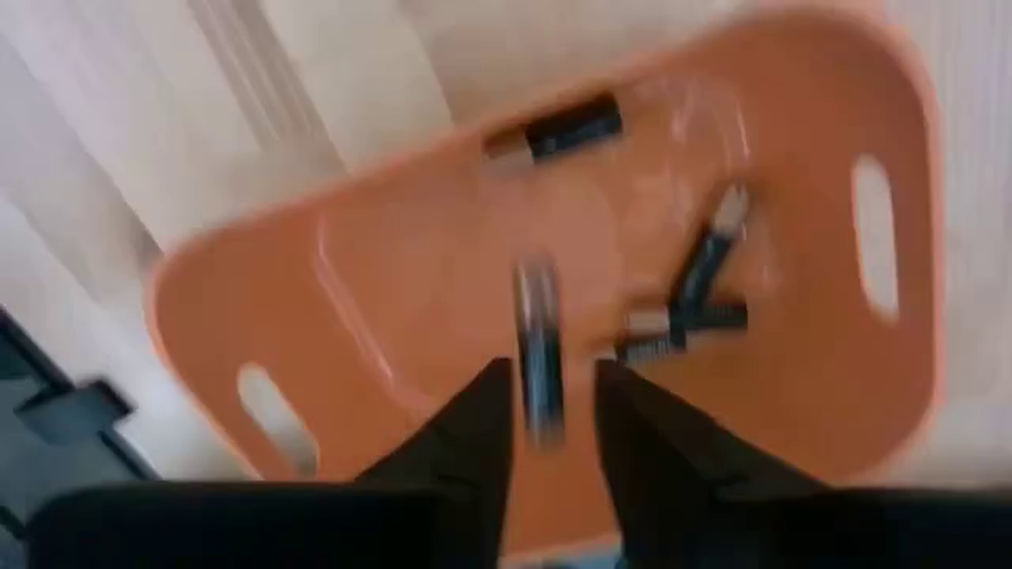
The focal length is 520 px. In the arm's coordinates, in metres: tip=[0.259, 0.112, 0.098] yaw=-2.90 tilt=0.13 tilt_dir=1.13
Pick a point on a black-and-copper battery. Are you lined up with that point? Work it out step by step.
Black-and-copper battery: pixel (535, 283)
Spot straight below the gripper: (559, 219)
Error right in the picture ~ -0.009 m
Error up in the picture ~ -0.028 m
Picture right, in the arm's axes = (cos(yaw), sin(yaw)) = (cos(-2.90), sin(-2.90)) = (-0.971, -0.239)
Picture up, in the arm's axes = (-sin(yaw), cos(yaw)) = (0.239, -0.971)
Move = error right * picture right + error up * picture up = -0.009 * (-0.971, -0.239) + (-0.028) * (0.239, -0.971) = (0.002, 0.029) m
Goal = tip + move = (0.259, 0.112) + (0.002, 0.029) = (0.261, 0.141) m
Distance to move = sqrt(0.002**2 + 0.029**2) = 0.029 m
Lined up (within 0.02 m)? 0.029 >= 0.02, so no
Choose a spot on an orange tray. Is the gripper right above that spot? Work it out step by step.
Orange tray: pixel (345, 291)
Spot straight below the gripper: (559, 219)
Error right in the picture ~ -0.090 m
Error up in the picture ~ -0.034 m
Picture right, in the arm's axes = (cos(yaw), sin(yaw)) = (cos(-2.90), sin(-2.90)) = (-0.971, -0.239)
Picture up, in the arm's axes = (-sin(yaw), cos(yaw)) = (0.239, -0.971)
Move = error right * picture right + error up * picture up = -0.090 * (-0.971, -0.239) + (-0.034) * (0.239, -0.971) = (0.079, 0.055) m
Goal = tip + move = (0.259, 0.112) + (0.079, 0.055) = (0.338, 0.167) m
Distance to move = sqrt(0.079**2 + 0.055**2) = 0.096 m
Lined up (within 0.02 m)? 0.096 >= 0.02, so no
